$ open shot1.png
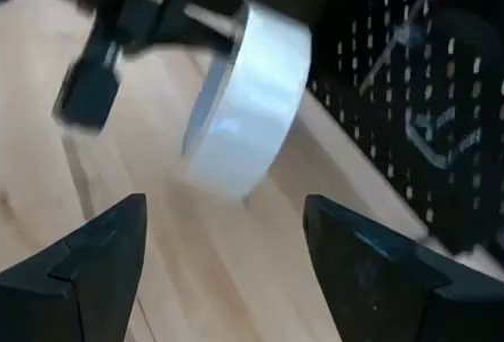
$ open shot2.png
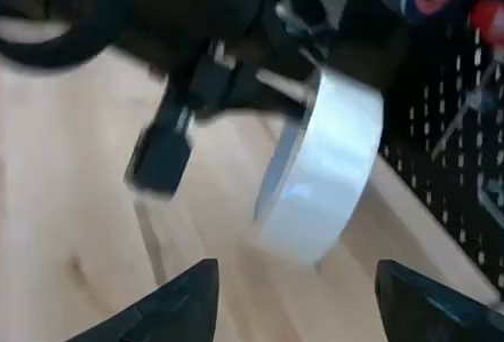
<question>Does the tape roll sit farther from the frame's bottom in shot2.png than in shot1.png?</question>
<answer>no</answer>
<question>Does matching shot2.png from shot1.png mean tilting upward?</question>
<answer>yes</answer>
